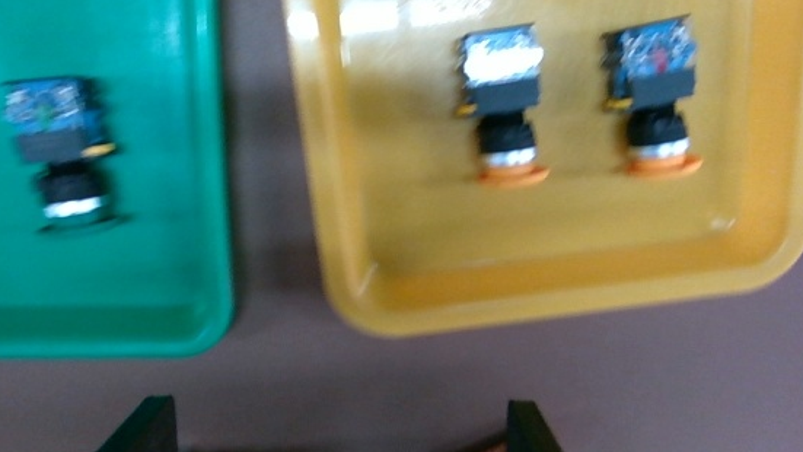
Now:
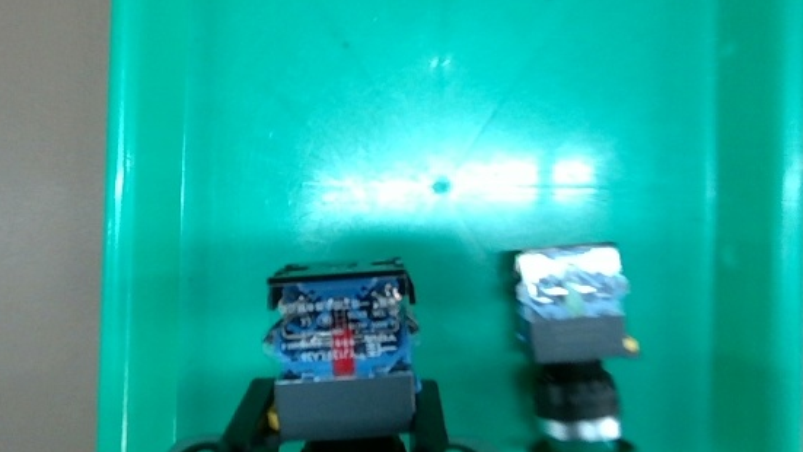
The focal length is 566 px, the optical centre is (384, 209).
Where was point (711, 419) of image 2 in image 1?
[193, 205]
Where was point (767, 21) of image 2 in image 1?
out of view
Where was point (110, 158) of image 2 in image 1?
out of view
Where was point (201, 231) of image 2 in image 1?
out of view
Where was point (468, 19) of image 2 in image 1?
out of view
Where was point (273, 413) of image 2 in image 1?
on the gripper
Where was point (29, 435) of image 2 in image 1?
out of view
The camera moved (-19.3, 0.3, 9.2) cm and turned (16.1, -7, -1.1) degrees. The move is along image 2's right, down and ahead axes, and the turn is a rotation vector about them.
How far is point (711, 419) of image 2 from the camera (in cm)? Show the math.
Same point in image 1: (193, 205)
Lens distortion: small
With the camera's turn undone = (193, 205) rotated by (-16.1, 7, 1.1) degrees = (261, 362)
Shift in x = 261 - 711 = -450 px
Pixels from centre = 261 - 384 = -123 px
Depth = (focal length * move right - pixels from centre * move ahead) / shift = (566 * (-19.3) - (-123) * 9.2) / (-450) = (-10923.8 - (-1131.6)) / (-450) = -9792.2 / (-450) = 21.8 cm
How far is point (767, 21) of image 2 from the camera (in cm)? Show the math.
Same point in image 1: out of view, so can't triangulate
Estimated depth: about 20.2 cm
